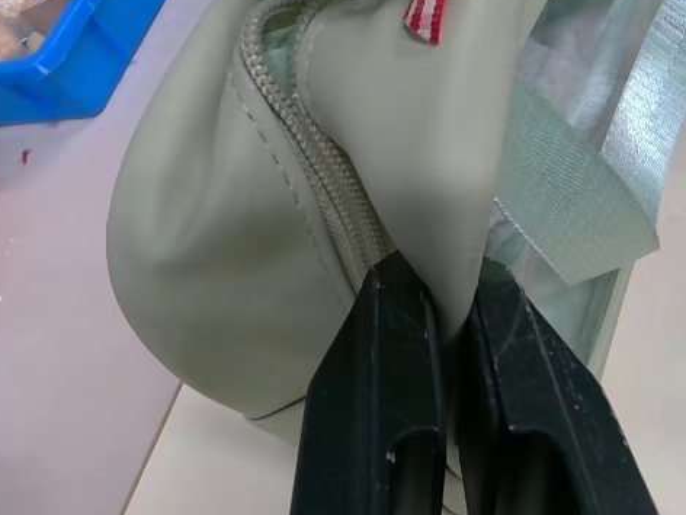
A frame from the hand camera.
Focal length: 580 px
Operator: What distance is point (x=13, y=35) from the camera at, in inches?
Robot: ~17.2 inches
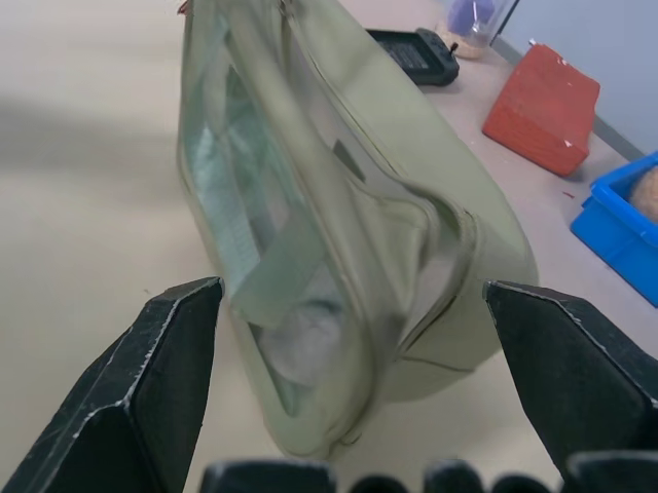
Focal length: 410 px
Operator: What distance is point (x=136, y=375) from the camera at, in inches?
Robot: ~2.4 inches
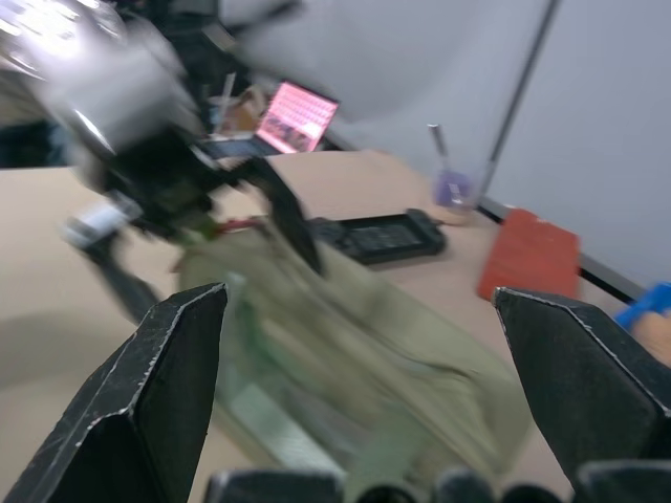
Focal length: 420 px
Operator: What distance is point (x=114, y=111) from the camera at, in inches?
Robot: ~5.7 inches
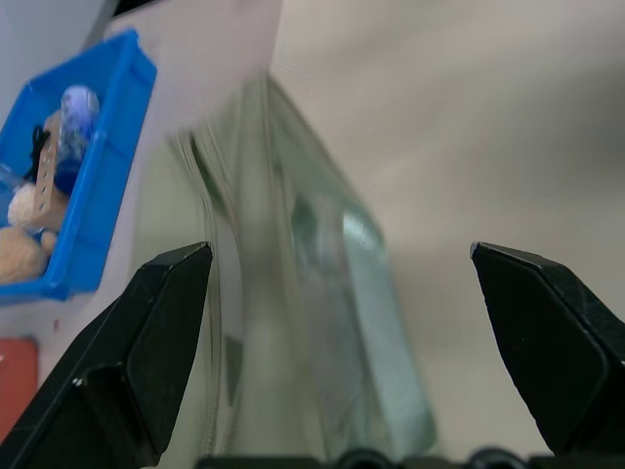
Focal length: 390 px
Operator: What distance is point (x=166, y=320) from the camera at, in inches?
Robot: ~2.8 inches
